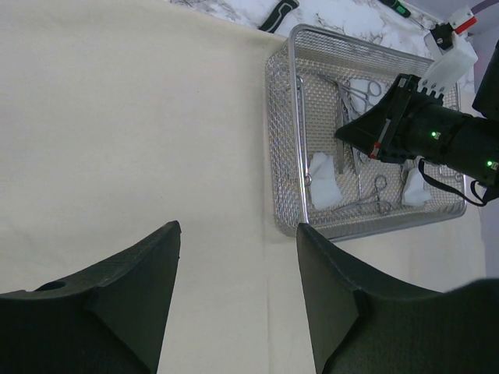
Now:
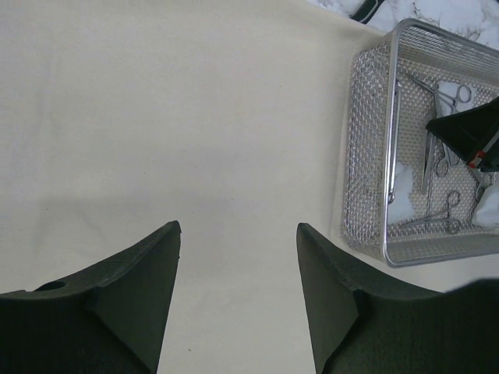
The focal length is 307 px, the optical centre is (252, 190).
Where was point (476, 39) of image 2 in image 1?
[380, 42]
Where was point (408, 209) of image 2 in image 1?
[337, 194]
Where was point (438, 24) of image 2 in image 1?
[342, 30]
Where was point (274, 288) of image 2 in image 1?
[213, 280]
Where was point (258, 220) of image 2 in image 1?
[189, 216]
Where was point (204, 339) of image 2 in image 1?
hidden
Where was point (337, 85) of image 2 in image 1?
[253, 87]
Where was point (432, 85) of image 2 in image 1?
[344, 83]
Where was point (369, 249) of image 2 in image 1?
hidden
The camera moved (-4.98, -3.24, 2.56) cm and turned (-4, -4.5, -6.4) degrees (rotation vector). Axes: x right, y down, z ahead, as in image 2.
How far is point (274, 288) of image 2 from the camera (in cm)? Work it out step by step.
In image 1: (213, 280)
Lens distortion: small
With the camera's turn undone = (213, 280) rotated by (4, 4.5, 6.4) degrees = (229, 253)
Shift in x = 229 - 274 = -45 px
Pixels from centre = 229 - 252 = -23 px
Depth = (focal length * move right - pixels from centre * move ahead) / shift = (307 * (-4.98) - (-23) * 2.56) / (-45) = (-1528.86 - (-58.88)) / (-45) = -1469.98 / (-45) = 32.7 cm
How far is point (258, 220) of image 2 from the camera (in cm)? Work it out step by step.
In image 1: (189, 216)
Lens distortion: small
With the camera's turn undone = (189, 216) rotated by (4, 4.5, 6.4) degrees = (213, 189)
Shift in x = 213 - 258 = -45 px
Pixels from centre = 213 - 252 = -39 px
Depth = (focal length * move right - pixels from centre * move ahead) / shift = (307 * (-4.98) - (-39) * 2.56) / (-45) = (-1528.86 - (-99.84)) / (-45) = -1429.02 / (-45) = 31.8 cm
